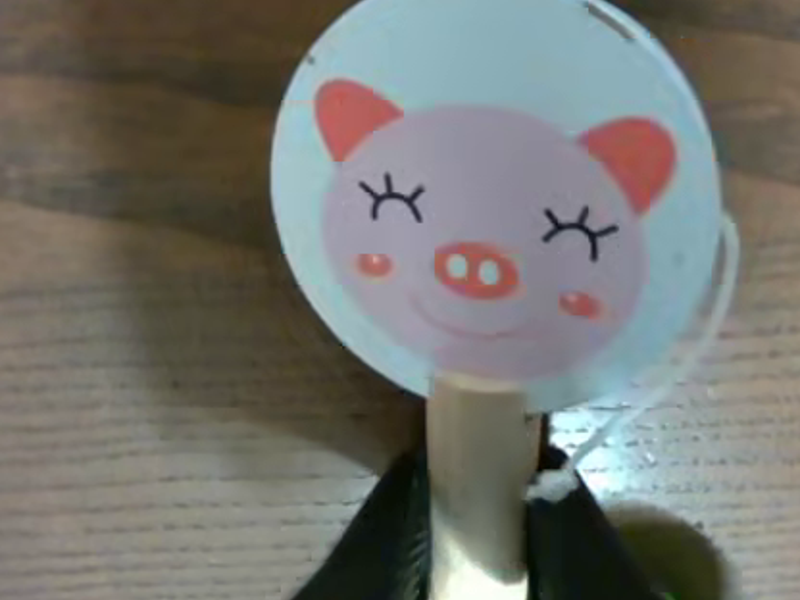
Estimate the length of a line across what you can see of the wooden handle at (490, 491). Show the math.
Physical size ≈ 1.2 cm
Edge pixels: (431, 491), (524, 491)
Size in pixels = 524 − 431 = 93 px
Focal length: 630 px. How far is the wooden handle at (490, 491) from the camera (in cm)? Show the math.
Distance = focal length × physical size / size in pixels = 630 × 1.2 / 93 = 8.1 cm
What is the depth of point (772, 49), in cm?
8.0
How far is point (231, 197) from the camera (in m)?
0.082
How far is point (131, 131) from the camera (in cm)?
7.8
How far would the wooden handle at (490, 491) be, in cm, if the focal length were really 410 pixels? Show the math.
Distance = focal length × physical size / size in pixels = 410 × 1.2 / 93 = 5.3 cm
